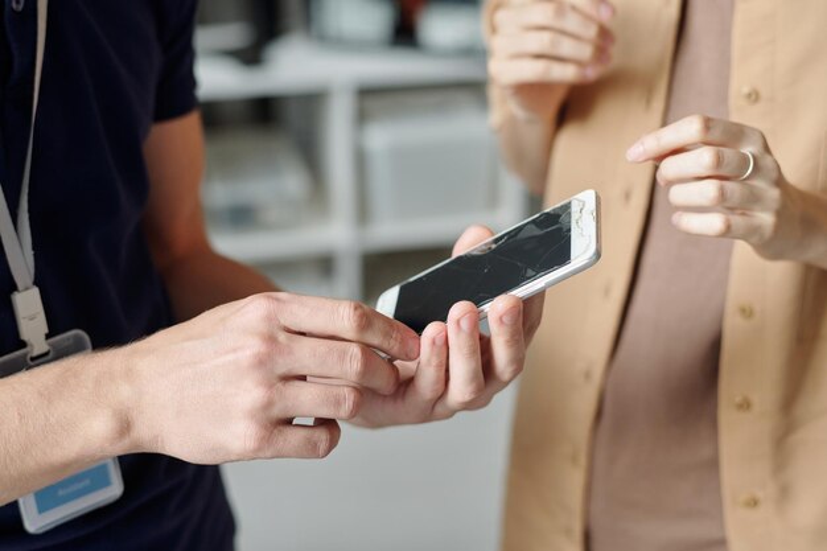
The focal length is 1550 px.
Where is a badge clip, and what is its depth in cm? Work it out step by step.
Location: (31, 320)
Edges: (25, 290), (40, 356)
Size in the image = sqrt((40 - 25)**2 + (356 - 290)**2) = 68 px
True size ~ 3.8 cm
Depth = focal length * true size / size in the image = 1550 * 3.8 / 68 = 86.6 cm
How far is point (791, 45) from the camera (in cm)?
97.4
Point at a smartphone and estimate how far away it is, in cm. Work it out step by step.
Location: (503, 264)
Edges: (387, 315), (599, 222)
Size in the image = sqrt((599 - 387)**2 + (315 - 222)**2) = 232 px
True size ~ 13.4 cm
Depth = focal length * true size / size in the image = 1550 * 13.4 / 232 = 89.5 cm
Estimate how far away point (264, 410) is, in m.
0.811
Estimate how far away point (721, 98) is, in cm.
102.1
